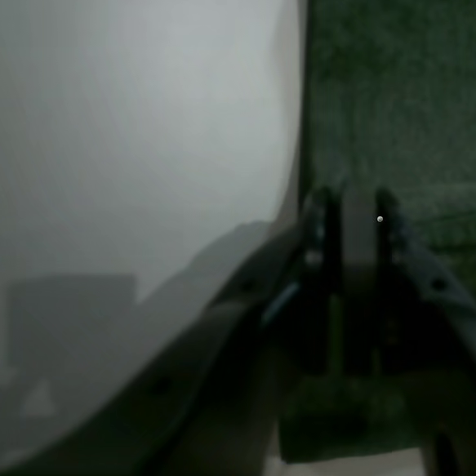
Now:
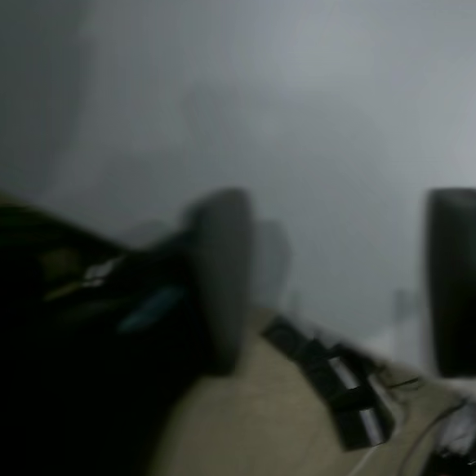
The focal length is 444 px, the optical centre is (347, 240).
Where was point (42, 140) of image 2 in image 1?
out of view
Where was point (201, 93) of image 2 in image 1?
out of view
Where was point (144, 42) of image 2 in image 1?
out of view
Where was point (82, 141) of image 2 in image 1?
out of view
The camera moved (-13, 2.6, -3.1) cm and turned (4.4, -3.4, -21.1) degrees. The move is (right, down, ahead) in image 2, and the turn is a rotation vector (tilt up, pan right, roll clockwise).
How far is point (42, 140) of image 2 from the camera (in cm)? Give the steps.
In image 1: out of view, so can't triangulate
Estimated depth ≈ 20.9 cm
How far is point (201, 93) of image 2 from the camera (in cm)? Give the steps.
In image 1: out of view, so can't triangulate
Estimated depth ≈ 21.3 cm
